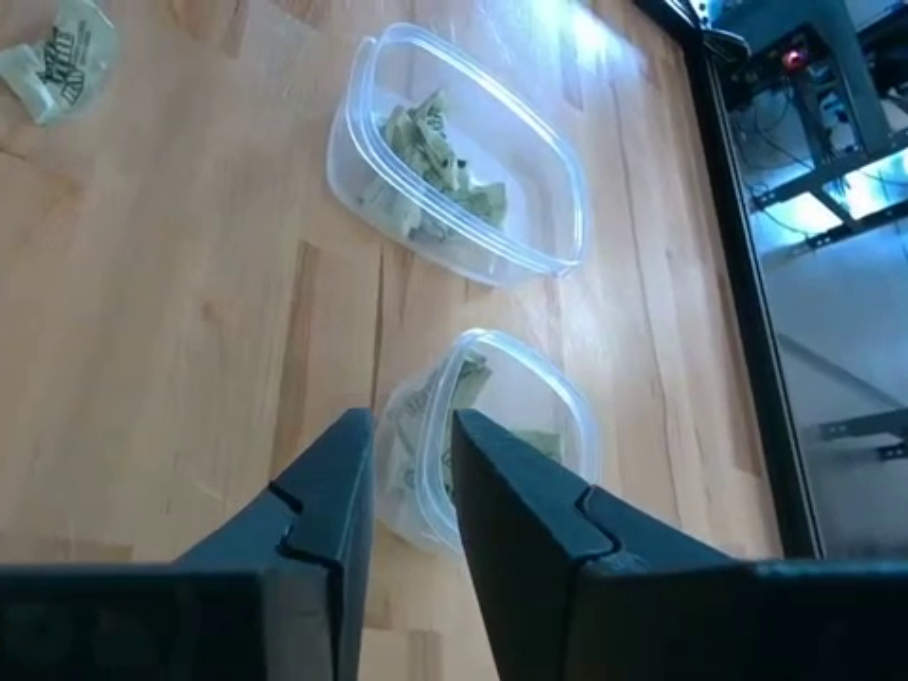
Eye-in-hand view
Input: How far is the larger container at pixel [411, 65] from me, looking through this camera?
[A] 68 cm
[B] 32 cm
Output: B
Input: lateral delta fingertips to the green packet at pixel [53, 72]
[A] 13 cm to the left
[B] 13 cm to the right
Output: A
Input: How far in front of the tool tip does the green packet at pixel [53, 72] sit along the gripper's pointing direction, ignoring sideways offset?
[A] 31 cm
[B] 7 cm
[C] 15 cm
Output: C
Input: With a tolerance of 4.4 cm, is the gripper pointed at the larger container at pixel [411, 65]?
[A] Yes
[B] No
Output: B
